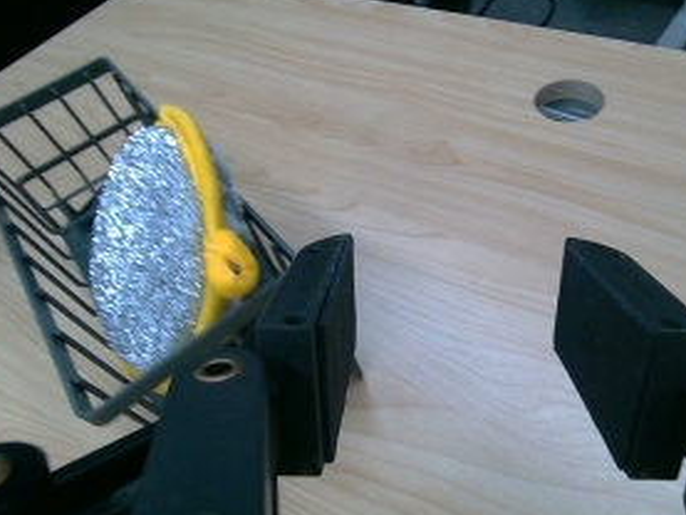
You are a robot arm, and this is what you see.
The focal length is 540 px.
How far away does the spot at (122,258) sit from the point where this was shot?
242 millimetres
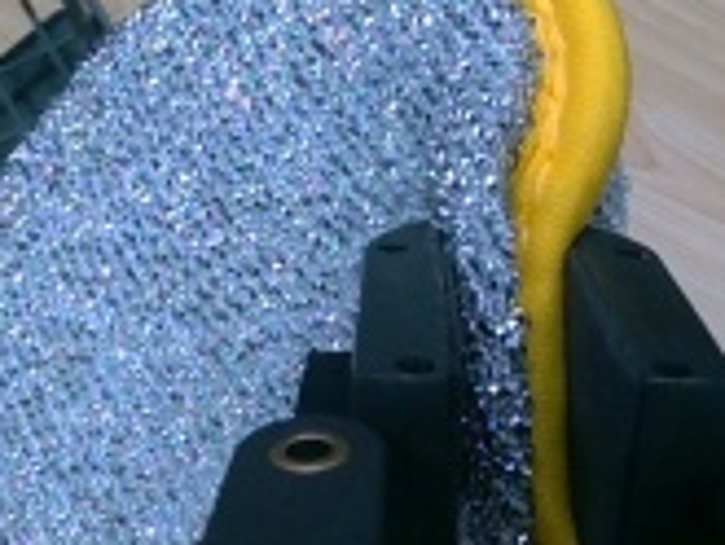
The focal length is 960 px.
How far away does the spot at (199,371) sit from the point where this was shot?
107 millimetres
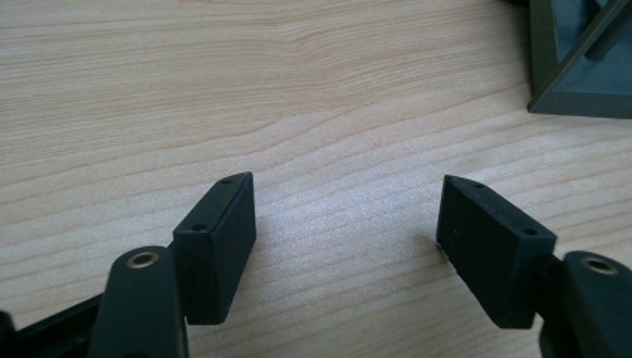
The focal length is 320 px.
How far away does the basket at (576,67) sit from the point where this was shot?
130 millimetres
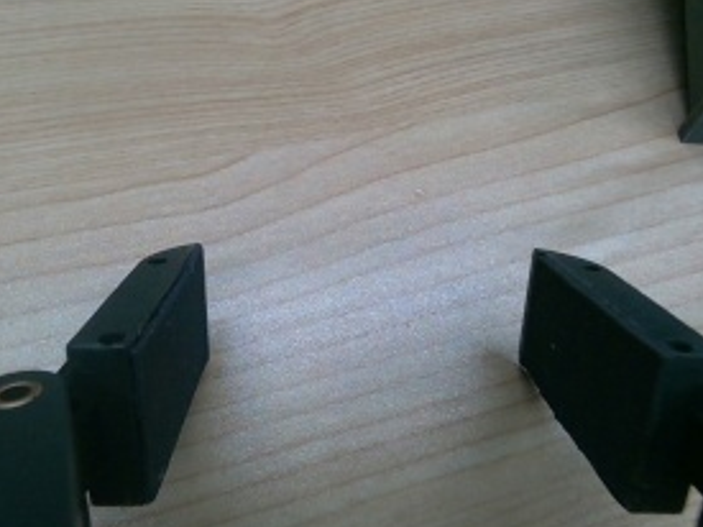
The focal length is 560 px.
How far away does the spot at (545,24) sit from the point where this was shot?
166 millimetres
